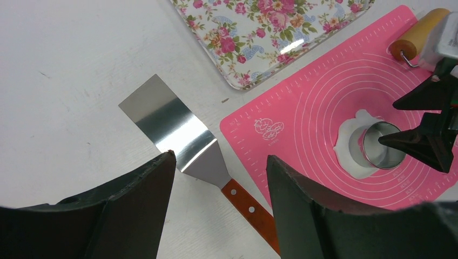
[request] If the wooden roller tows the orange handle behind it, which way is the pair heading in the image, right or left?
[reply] right
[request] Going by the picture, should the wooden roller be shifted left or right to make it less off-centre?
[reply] left
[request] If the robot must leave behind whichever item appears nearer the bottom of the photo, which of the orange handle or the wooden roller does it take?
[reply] the wooden roller
